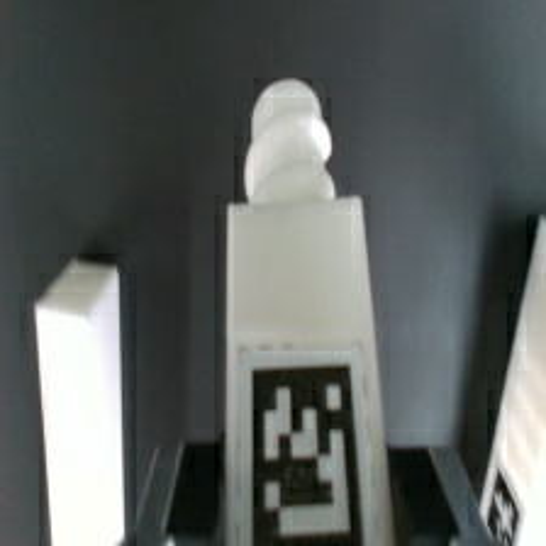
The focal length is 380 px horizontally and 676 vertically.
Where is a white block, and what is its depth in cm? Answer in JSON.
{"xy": [79, 315], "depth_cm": 15.0}
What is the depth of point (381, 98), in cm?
16.0
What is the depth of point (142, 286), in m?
0.18
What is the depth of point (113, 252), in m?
0.18
